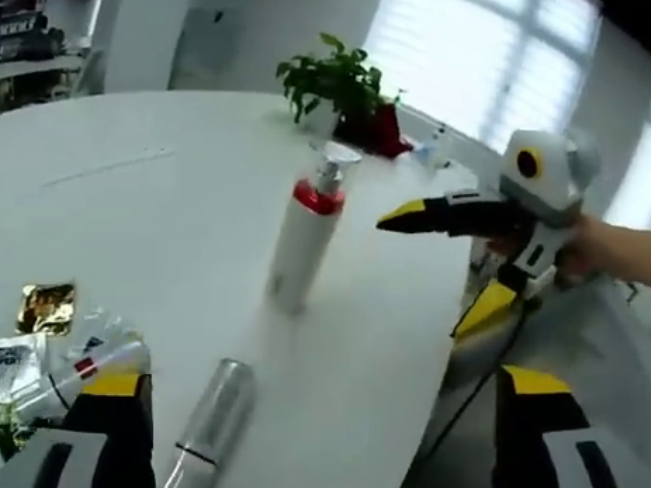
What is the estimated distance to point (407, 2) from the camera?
1789 millimetres

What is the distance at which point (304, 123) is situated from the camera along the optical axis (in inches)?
38.92

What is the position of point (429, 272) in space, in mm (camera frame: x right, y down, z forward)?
(170, 46, 468)

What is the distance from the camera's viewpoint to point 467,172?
1.573 meters

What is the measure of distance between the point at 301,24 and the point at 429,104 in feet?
4.539

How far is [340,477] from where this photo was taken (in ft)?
0.576

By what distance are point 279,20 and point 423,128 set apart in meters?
1.727

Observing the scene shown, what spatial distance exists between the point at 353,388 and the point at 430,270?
28.2cm

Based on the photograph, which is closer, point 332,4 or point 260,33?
point 332,4

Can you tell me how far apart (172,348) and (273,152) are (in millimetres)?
556

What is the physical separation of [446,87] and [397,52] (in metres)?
0.495

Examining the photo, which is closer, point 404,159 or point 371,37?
point 404,159

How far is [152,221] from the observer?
339 millimetres

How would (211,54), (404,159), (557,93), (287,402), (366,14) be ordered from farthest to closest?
1. (211,54)
2. (366,14)
3. (557,93)
4. (404,159)
5. (287,402)

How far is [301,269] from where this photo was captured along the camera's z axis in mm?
271

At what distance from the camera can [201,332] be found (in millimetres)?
245

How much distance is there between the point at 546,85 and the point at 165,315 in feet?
8.659

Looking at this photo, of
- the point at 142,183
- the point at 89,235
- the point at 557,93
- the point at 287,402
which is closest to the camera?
the point at 287,402

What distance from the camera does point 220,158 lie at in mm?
559

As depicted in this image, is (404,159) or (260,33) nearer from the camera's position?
(404,159)

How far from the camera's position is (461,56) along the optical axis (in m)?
1.828

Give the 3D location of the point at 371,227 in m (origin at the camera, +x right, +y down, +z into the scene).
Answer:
(0.083, -0.030, 0.530)

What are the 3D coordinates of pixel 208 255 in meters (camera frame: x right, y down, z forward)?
(-0.136, 0.013, 0.330)
